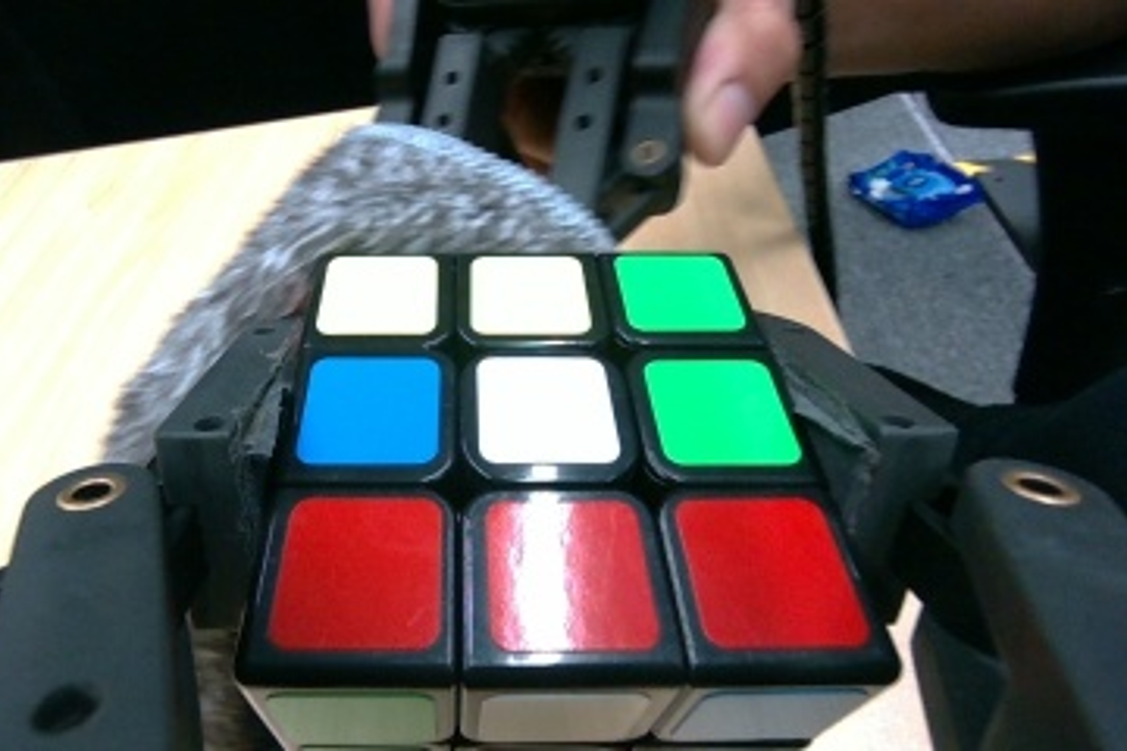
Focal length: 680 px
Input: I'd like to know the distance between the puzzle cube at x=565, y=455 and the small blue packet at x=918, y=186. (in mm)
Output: 1502 mm.
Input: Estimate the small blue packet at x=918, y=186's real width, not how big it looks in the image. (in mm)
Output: 187 mm.
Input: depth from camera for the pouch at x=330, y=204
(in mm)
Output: 120 mm.
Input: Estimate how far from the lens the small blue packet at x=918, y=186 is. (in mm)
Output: 1276 mm.
